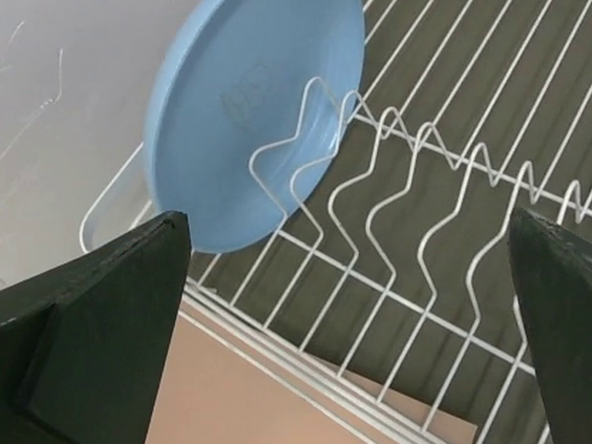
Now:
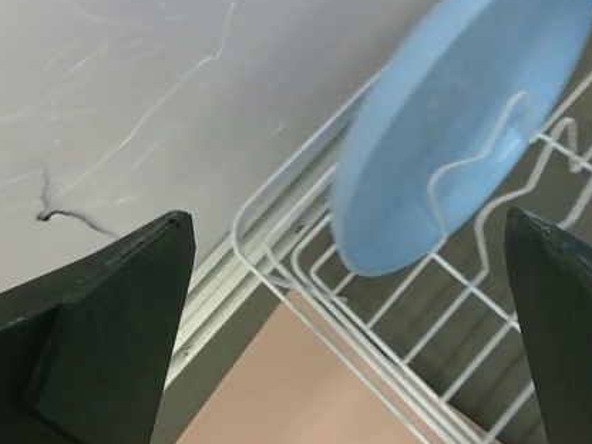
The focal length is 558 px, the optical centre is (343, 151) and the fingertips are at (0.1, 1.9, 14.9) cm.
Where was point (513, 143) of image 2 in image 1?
[329, 125]
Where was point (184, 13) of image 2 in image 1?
[14, 64]
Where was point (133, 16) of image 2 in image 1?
out of view
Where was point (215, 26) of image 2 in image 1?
[48, 72]
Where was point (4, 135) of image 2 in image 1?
out of view
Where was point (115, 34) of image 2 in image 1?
out of view
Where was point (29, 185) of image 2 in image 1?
out of view
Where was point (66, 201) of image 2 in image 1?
out of view
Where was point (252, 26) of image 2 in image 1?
[85, 68]
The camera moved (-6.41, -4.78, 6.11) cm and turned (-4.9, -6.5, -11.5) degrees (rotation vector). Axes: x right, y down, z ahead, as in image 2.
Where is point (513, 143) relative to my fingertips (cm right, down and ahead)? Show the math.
Same point in image 1: (329, 125)
Lens distortion: small
Corrected for the turn = (329, 125) rotated by (4.9, 6.5, 11.5) degrees = (403, 81)
Parallax in x = 403 - 513 = -110 px
Pixels from centre = 403 - 343 = 60 px
Depth = (focal length * move right - pixels from centre * move ahead) / parallax = (558 * (-6.41) - 60 * 6.11) / (-110) = (-3576.78 - 366.6) / (-110) = -3943.38 / (-110) = 35.8 cm
Right of the camera = (x - centre x) * depth / focal length = (513 - 343) * 35.8 / 558 = 10.9 cm
Down from the camera = (y - centre y) * depth / focal length = (143 - 151) * 35.8 / 558 = -0.5 cm
From the fingertips = (right, down, depth) - fingertips = (10.9, -0.5, 35.8) - (0.1, 1.9, 14.9) = (10.8, -2.4, 20.9) cm
Would closing now pinch that exact spot? no
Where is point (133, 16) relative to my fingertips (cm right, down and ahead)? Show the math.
Same point in image 1: out of view, so can't triangulate
Depth by eye: about 28.1 cm
Right of the camera: about -10.7 cm
Down from the camera: about -6.9 cm
From the fingertips = (right, down, depth) - fingertips = (-10.7, -6.9, 28.1) - (0.1, 1.9, 14.9) = (-10.8, -8.8, 13.2) cm
Would closing now pinch that exact spot? no
